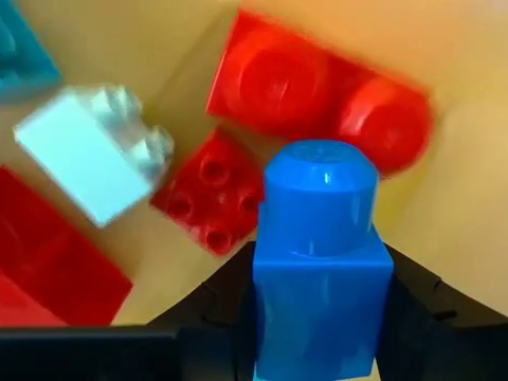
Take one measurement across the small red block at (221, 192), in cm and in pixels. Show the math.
True size ≈ 3.0 cm
Opposite edges: (189, 230), (252, 158)
Size in the image = √((252 - 189)² + (230 - 158)²) = 96 px
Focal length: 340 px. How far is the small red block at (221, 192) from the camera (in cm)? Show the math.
Distance = focal length · true size / size in the image = 340 · 3.0 / 96 = 10.6 cm
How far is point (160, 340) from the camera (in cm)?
3.5
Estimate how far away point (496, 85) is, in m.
0.126
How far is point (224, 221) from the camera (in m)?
0.109
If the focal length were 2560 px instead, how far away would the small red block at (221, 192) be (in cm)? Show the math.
Distance = focal length · true size / size in the image = 2560 · 3.0 / 96 = 80.0 cm
